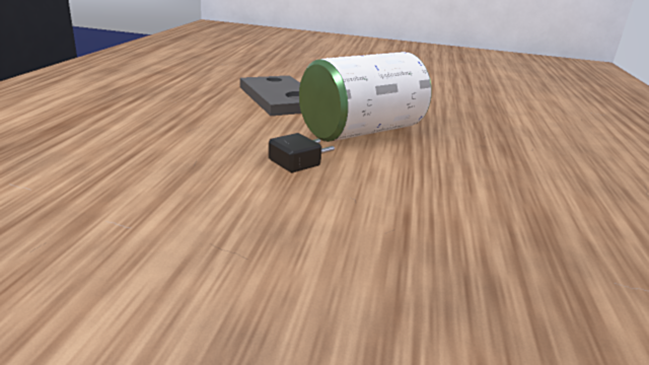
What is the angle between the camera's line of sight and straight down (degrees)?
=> 64 degrees
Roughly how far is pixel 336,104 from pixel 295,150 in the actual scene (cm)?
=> 6.5 cm
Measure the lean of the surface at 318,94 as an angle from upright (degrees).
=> 0 degrees
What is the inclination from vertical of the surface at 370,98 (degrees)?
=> 15 degrees
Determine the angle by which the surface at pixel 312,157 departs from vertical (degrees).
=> 0 degrees
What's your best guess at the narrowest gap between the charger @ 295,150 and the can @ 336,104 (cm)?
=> 1.3 cm
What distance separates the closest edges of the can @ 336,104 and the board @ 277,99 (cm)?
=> 3.3 cm
